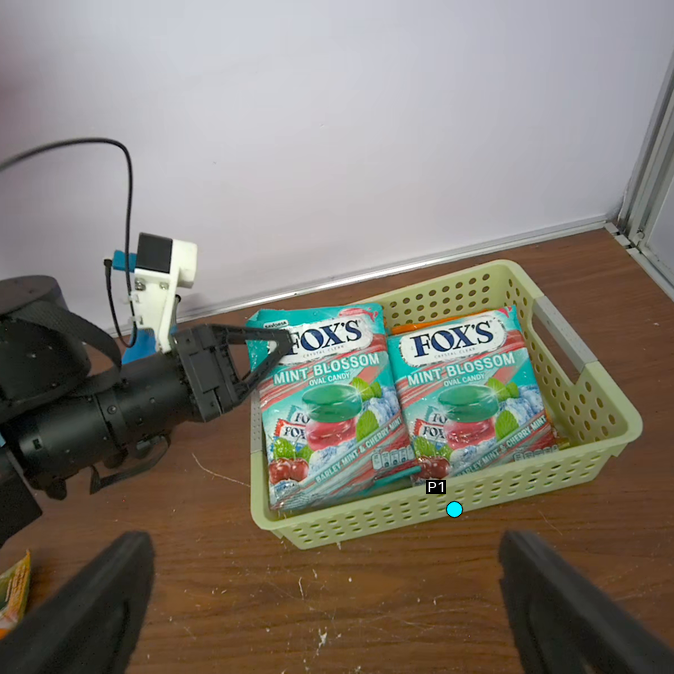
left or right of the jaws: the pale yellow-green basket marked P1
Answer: right
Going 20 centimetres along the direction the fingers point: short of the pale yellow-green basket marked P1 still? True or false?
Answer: false
